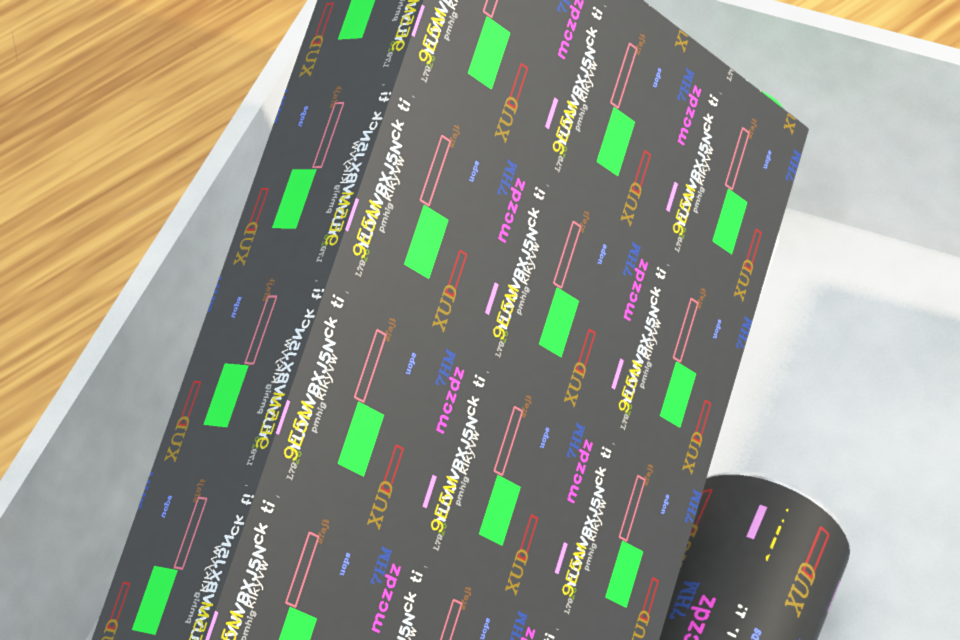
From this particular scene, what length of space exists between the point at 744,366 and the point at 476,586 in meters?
0.28

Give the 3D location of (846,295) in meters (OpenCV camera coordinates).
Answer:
(0.157, -0.010, 1.048)

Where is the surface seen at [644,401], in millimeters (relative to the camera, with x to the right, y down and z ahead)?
(56, 28, 834)

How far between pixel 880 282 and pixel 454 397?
1.099 ft

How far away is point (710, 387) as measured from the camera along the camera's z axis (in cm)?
85.8

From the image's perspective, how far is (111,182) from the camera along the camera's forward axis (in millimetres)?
1114

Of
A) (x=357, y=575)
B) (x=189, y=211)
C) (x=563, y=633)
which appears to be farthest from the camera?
(x=189, y=211)

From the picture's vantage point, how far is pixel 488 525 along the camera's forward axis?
0.78 meters

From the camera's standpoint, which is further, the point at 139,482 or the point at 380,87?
the point at 139,482

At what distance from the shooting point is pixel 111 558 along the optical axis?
0.96 metres

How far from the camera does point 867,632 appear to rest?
3.113 ft

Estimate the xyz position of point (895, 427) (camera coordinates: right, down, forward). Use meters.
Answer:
(0.171, 0.044, 1.005)

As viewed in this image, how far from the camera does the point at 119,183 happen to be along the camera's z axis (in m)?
1.11

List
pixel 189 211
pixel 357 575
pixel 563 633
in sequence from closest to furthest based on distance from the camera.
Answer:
1. pixel 357 575
2. pixel 563 633
3. pixel 189 211

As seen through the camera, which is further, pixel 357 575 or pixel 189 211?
pixel 189 211

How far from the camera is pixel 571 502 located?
81.1cm

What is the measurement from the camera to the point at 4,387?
41.22 inches

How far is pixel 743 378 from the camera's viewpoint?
3.360ft

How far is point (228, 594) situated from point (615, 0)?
24.5 centimetres

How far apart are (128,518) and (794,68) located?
1.074 feet

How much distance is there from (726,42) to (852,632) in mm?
248

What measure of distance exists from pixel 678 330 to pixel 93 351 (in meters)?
0.22
